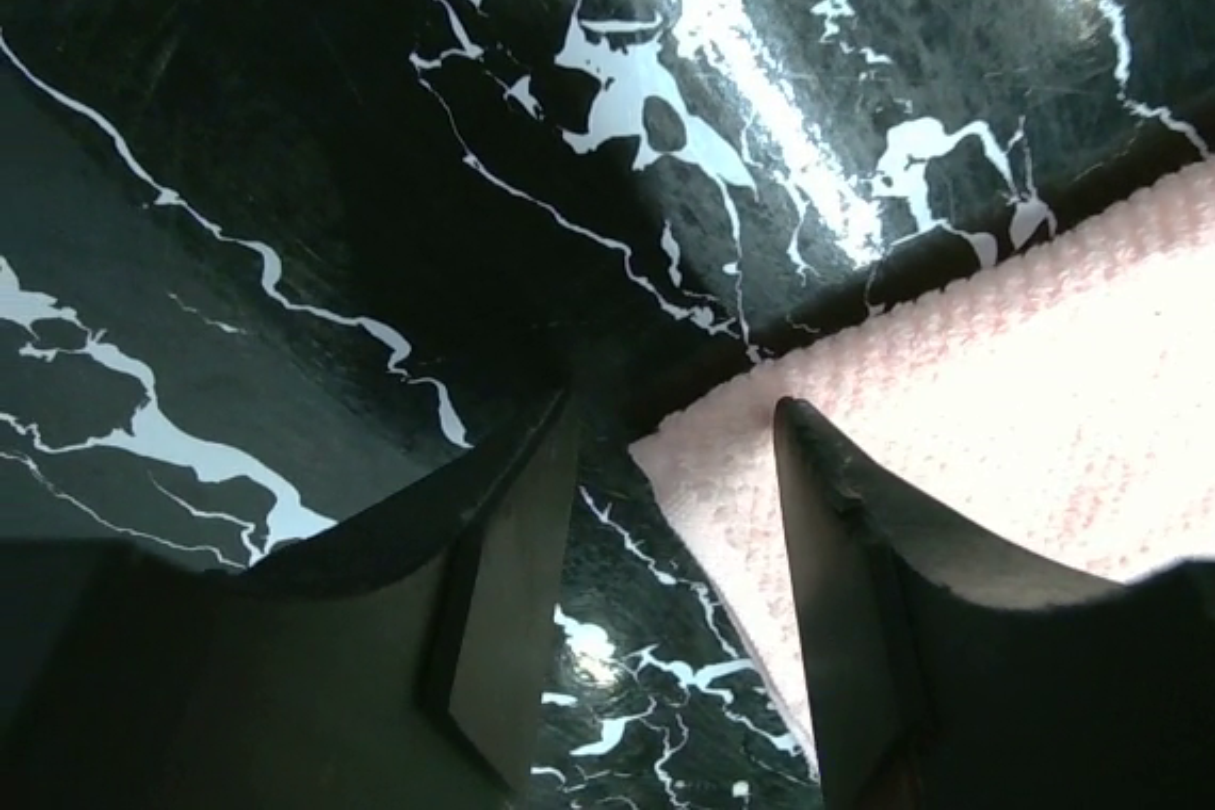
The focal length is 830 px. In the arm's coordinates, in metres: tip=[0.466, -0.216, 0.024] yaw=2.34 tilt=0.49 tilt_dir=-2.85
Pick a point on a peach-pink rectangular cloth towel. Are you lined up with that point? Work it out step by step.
Peach-pink rectangular cloth towel: at (1135, 395)
Spot straight below the gripper: (663, 387)
Gap right in the picture ~ 0.103 m
Gap up in the picture ~ -0.011 m
Picture right, in the arm's axes = (cos(yaw), sin(yaw)) = (cos(2.34), sin(2.34)) = (-0.696, 0.718)
Picture up, in the arm's axes = (-sin(yaw), cos(yaw)) = (-0.718, -0.696)
Move = gap right * picture right + gap up * picture up = 0.103 * (-0.696, 0.718) + (-0.011) * (-0.718, -0.696) = (-0.064, 0.082) m
Target = tip + move = (0.466, -0.216) + (-0.064, 0.082) = (0.402, -0.134) m
Distance to move = sqrt((-0.064)**2 + 0.082**2) = 0.104 m
Lined up (within 0.02 m)? 0.104 >= 0.02, so no
